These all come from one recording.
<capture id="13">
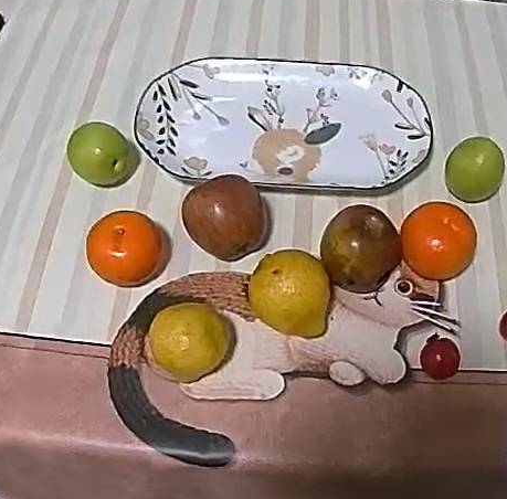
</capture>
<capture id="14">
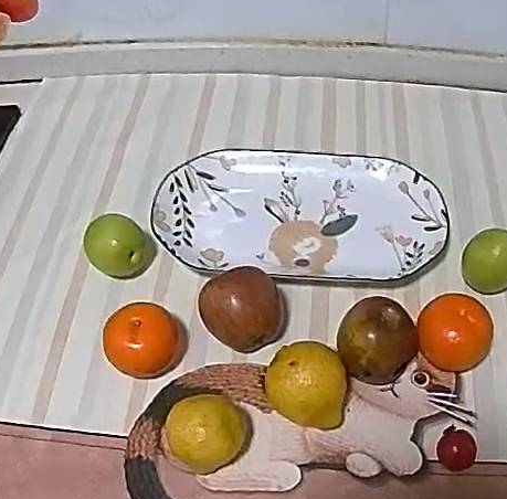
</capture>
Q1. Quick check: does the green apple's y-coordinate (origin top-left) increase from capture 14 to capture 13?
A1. no

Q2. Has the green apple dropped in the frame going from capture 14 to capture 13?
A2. no

